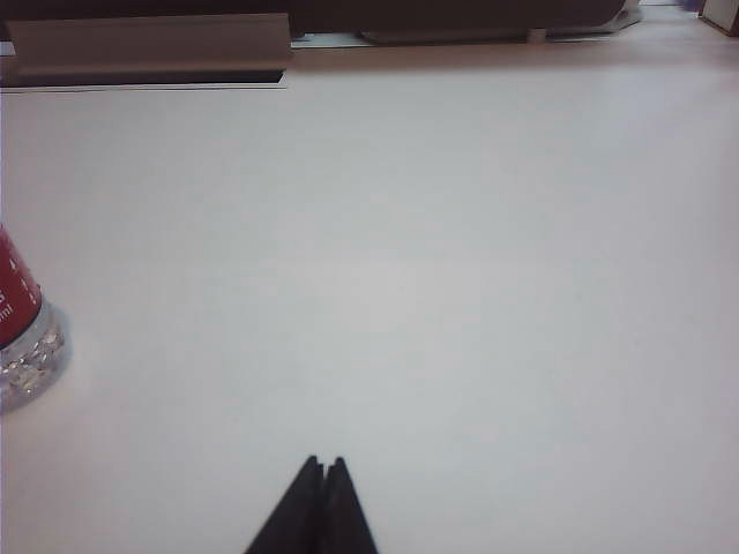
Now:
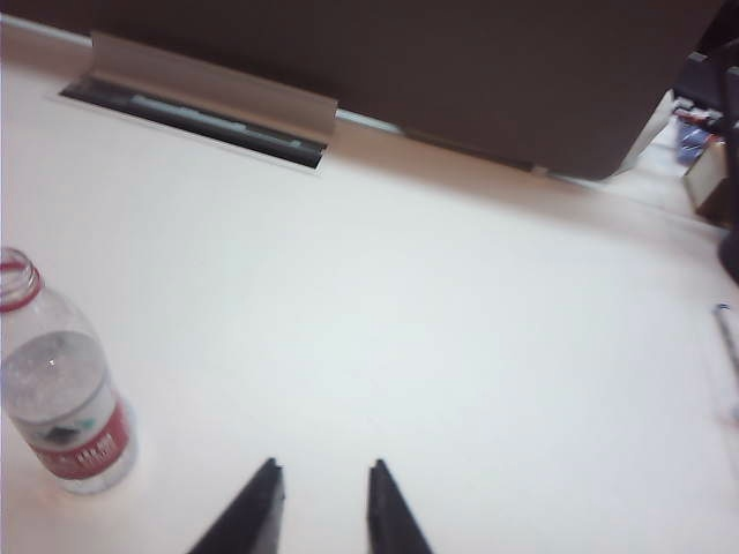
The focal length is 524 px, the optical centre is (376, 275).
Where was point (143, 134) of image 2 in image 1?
[74, 95]
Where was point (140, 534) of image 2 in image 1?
[71, 455]
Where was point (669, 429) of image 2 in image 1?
out of view
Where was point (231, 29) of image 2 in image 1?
out of view
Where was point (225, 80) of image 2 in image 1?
[159, 28]
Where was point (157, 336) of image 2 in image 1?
[94, 240]
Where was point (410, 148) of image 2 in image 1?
[383, 52]
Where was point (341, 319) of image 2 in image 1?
[338, 184]
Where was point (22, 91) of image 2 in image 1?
out of view
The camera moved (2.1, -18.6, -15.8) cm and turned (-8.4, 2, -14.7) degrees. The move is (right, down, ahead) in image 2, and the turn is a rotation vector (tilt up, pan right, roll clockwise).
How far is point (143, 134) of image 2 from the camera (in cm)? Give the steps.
Match in image 1: (74, 95)
Lens distortion: small
With the camera's turn undone = (74, 95) rotated by (8.4, -2, 14.7) degrees = (97, -83)
Disparity in y = -83 - 134 = -217 px
Pixels from centre = -83 - 275 = -358 px
Depth = (focal length × move down - pixels from centre × move ahead) / disparity = (524 × (-18.6) - (-358) × (-15.8)) / (-217) = (-9746.4 - 5656.4) / (-217) = -15402.8 / (-217) = 71.0 cm
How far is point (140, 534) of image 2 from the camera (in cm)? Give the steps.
Match in image 1: (71, 455)
Lens distortion: small
With the camera's turn undone = (71, 455) rotated by (8.4, -2, 14.7) degrees = (29, 293)
Disparity in y = 293 - 534 = -241 px
Pixels from centre = 293 - 275 = 18 px
Depth = (focal length × move down - pixels from centre × move ahead) / disparity = (524 × (-18.6) - 18 × (-15.8)) / (-241) = (-9746.4 - (-284.4)) / (-241) = -9462 / (-241) = 39.3 cm
